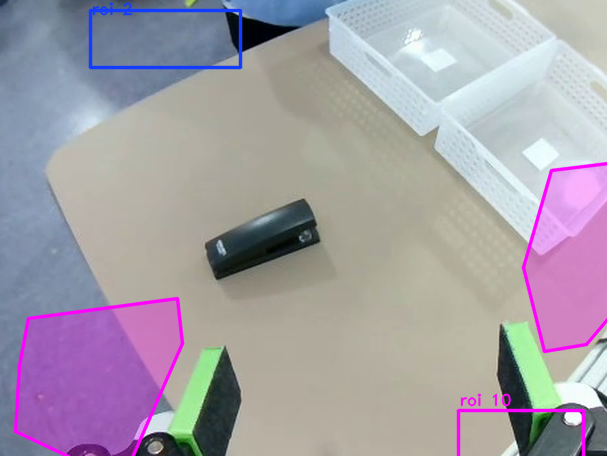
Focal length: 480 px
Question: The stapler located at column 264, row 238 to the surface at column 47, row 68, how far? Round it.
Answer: around 1.96 m

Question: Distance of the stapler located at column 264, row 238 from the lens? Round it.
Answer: around 0.48 m

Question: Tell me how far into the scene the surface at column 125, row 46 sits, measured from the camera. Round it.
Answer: around 1.98 m

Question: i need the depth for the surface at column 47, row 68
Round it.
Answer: around 1.91 m

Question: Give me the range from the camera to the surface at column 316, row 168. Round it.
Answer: around 0.57 m

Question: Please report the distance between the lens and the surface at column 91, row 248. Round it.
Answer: around 0.51 m

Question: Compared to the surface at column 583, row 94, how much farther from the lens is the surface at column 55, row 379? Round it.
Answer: around 0.66 m

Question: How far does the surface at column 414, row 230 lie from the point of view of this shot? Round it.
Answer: around 0.54 m

